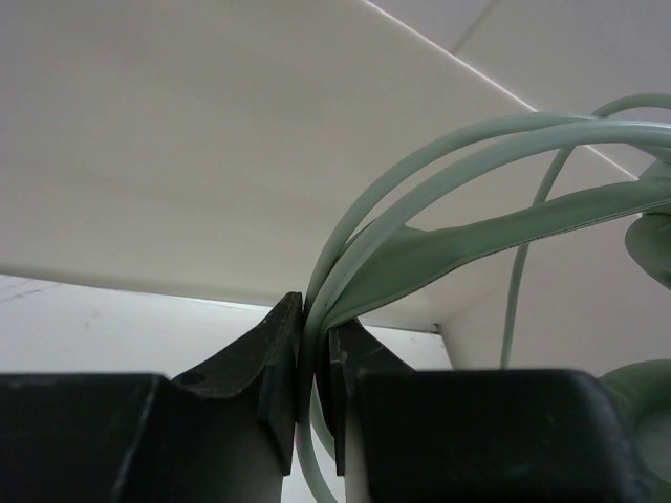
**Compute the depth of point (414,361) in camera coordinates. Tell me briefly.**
Around 953 mm.

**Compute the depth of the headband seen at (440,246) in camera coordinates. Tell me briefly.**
Around 115 mm.

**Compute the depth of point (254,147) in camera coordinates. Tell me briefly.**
Around 495 mm.

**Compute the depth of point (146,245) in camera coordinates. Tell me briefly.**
Around 602 mm.

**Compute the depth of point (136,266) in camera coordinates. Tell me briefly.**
Around 637 mm.

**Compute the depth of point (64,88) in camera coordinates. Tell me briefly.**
Around 392 mm.

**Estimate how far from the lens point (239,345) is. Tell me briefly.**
Around 95 mm.

